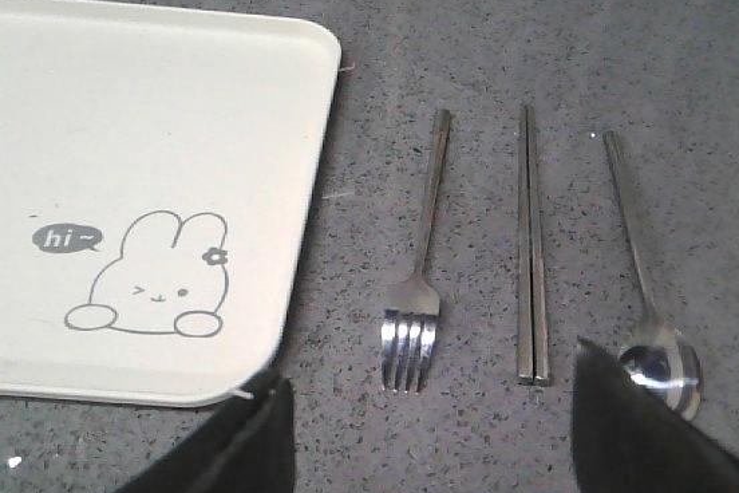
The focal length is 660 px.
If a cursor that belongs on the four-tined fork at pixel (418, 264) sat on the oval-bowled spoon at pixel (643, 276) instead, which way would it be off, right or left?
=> right
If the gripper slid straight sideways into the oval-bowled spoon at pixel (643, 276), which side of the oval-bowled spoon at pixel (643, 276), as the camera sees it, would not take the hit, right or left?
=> right
